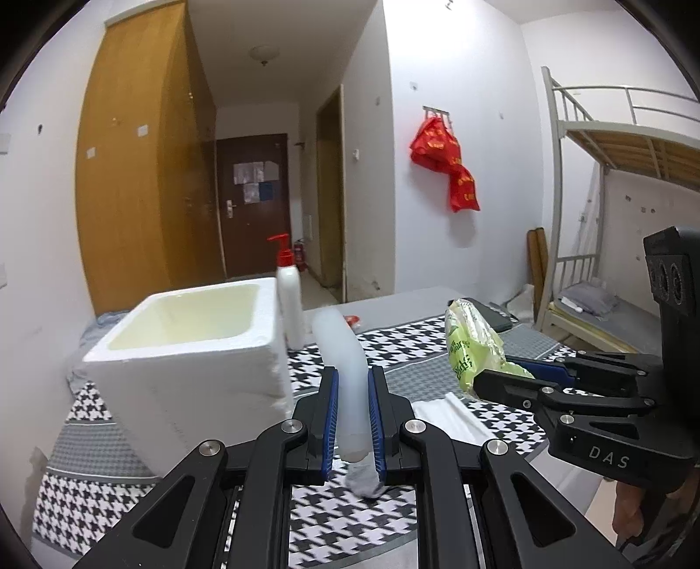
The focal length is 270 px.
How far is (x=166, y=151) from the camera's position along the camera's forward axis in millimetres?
1072

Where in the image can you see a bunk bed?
(601, 219)

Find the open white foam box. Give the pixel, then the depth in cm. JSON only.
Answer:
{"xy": [193, 346], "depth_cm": 16.5}

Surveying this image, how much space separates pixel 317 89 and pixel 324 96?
0.347 meters

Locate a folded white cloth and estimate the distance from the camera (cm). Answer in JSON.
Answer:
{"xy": [451, 416], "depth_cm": 29.6}

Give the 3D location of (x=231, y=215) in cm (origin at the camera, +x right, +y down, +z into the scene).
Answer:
(-170.4, -126.3, 338.2)

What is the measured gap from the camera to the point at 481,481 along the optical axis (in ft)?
0.202

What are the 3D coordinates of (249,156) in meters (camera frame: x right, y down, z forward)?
(-1.443, -2.078, 3.169)

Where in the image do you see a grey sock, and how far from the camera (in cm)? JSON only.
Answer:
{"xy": [365, 479], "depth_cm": 22.4}

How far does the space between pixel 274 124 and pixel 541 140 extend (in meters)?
3.378

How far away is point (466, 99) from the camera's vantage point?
1294 millimetres

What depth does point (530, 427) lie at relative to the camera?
0.259 meters

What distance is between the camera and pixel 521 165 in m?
1.644

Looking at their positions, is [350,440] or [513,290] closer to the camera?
[350,440]

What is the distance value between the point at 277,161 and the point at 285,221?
0.901 metres

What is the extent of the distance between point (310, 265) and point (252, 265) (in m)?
0.917

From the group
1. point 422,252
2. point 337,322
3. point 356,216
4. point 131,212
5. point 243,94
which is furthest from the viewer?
point 243,94

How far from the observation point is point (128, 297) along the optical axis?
1119mm

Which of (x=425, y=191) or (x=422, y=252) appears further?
(x=422, y=252)

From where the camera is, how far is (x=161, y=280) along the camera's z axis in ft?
3.852

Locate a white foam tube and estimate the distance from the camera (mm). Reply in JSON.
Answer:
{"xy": [346, 363], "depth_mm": 130}

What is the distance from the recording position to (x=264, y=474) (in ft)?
0.190
